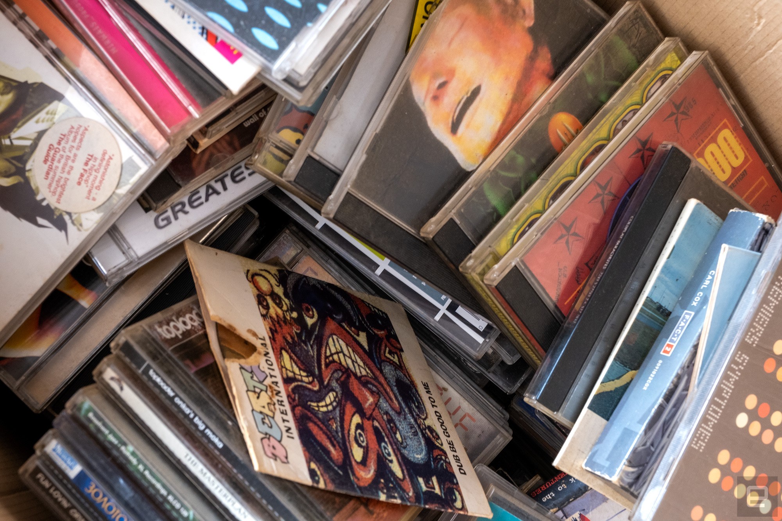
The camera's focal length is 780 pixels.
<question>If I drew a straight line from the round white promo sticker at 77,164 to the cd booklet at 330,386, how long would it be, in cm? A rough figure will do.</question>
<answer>I get 14 cm.</answer>
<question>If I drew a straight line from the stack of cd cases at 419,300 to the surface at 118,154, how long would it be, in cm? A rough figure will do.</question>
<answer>I get 16 cm.</answer>
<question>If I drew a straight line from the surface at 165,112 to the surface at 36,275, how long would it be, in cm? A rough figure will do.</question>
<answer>I get 9 cm.</answer>
